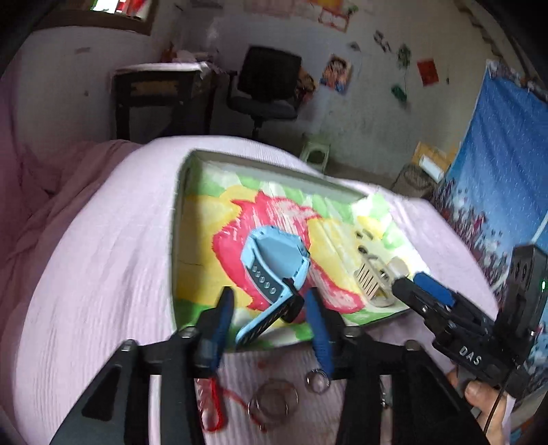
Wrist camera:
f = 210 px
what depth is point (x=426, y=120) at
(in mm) 1742 millimeters
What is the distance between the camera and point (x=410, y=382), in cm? 4.8 centimeters
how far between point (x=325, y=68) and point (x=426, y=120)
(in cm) 143.4 centimeters
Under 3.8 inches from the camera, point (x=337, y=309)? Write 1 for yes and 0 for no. 0
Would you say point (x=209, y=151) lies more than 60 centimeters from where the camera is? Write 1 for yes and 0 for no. 0
